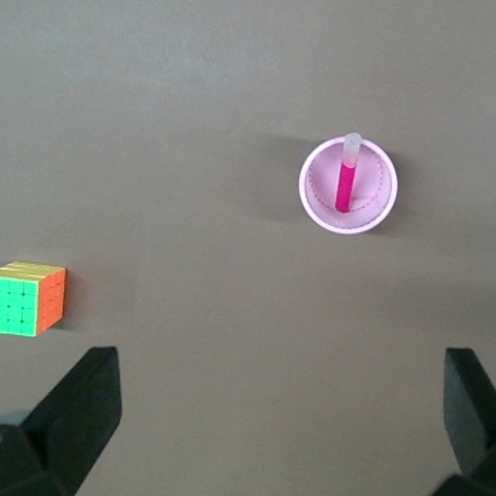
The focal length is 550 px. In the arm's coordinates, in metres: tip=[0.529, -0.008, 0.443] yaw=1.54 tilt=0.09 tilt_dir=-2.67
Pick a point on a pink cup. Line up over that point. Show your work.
Pink cup: pixel (375, 188)
Going straight down, the gripper lands at: (326, 225)
Error right in the image ≈ 0.054 m
Error up in the image ≈ 0.040 m
Image right, in the arm's axes = (cos(yaw), sin(yaw)) = (cos(1.54), sin(1.54)) = (0.031, 1.000)
Image up, in the arm's axes = (-sin(yaw), cos(yaw)) = (-1.000, 0.031)
Move = error right × image right + error up × image up = 0.054 × (0.031, 1.000) + 0.040 × (-1.000, 0.031) = (-0.038, 0.055) m
New position = tip + move = (0.529, -0.008) + (-0.038, 0.055) = (0.491, 0.047) m
Distance to move = √((-0.038)² + 0.055²) = 0.067 m
Lined up already (within 0.02 m)? 0.067 ≥ 0.02, so no
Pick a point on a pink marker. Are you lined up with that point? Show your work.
Pink marker: pixel (352, 140)
Going straight down, the gripper lands at: (326, 225)
Error right in the image ≈ 0.028 m
Error up in the image ≈ 0.088 m
Image right, in the arm's axes = (cos(yaw), sin(yaw)) = (cos(1.54), sin(1.54)) = (0.031, 1.000)
Image up, in the arm's axes = (-sin(yaw), cos(yaw)) = (-1.000, 0.031)
Move = error right × image right + error up × image up = 0.028 × (0.031, 1.000) + 0.088 × (-1.000, 0.031) = (-0.087, 0.031) m
New position = tip + move = (0.529, -0.008) + (-0.087, 0.031) = (0.442, 0.023) m
Distance to move = √((-0.087)² + 0.031²) = 0.092 m
Lined up (within 0.02 m)? 0.092 ≥ 0.02, so no
